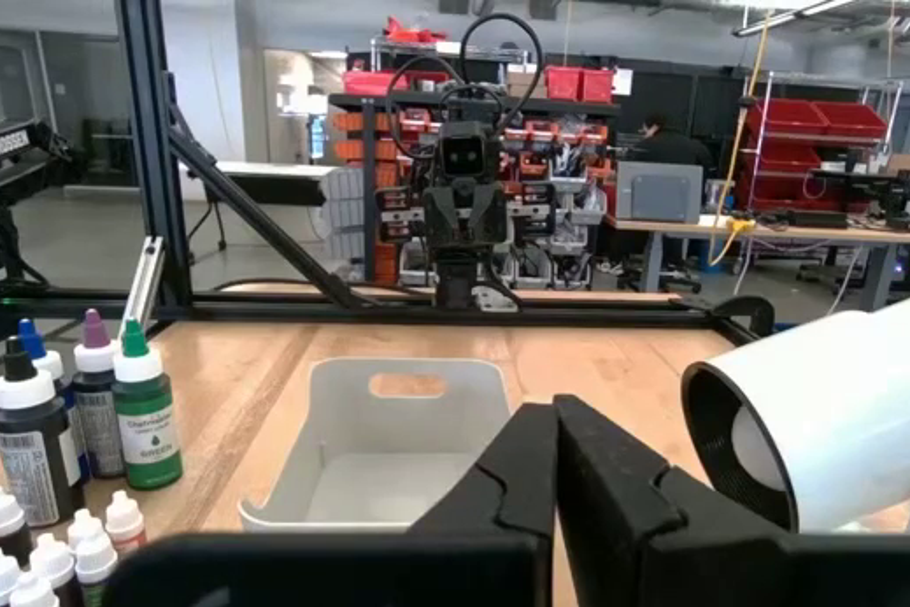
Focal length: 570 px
Question: From the camera's perspective, if the gripper moves sideways to knock the purple-tipped bottle @ (95, 378) aside, is the gripper side farthest from the purple-tipped bottle @ (95, 378) its left or right?
Answer: right

Question: In an image editor, if I drag the gripper horizontally until it overlaps the purple-tipped bottle @ (95, 378), which direction, left or right, do I drag?
Answer: left

Question: Say the green-tipped bottle @ (141, 386) is blown rightward. Does it drift toward the middle or the edge of the image?
Answer: the middle

